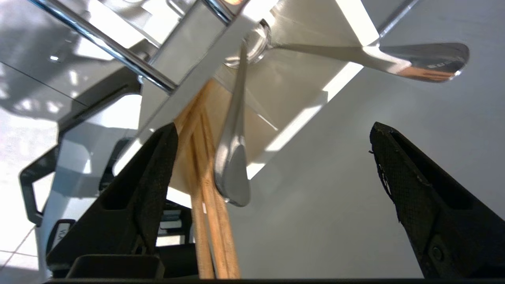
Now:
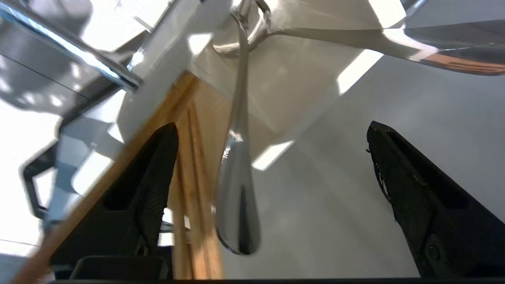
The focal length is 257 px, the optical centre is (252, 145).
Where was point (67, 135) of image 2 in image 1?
[67, 139]
